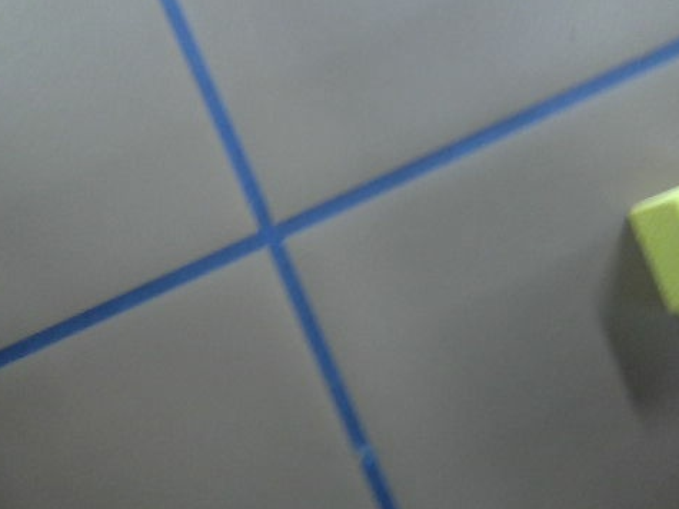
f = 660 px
Q1. What distance separates the spot at (308, 92) from the spot at (205, 406) (centimetres)? Just the number.
A1. 19.1

Q2. How far are the spot at (127, 499) and the spot at (486, 77) from each other (centimetres)? Just the number.
A2. 31.8

Q3. How far is the spot at (665, 225) to the spot at (523, 73) (centimetres)? Just the number.
A3. 11.6

Q4. Say the depth of the spot at (205, 406). Report lengths in centimetres. Just the number.
A4. 38.3

Q5. What's the range from the camera to the spot at (523, 73) (centimetres)? Just the number.
A5. 38.1

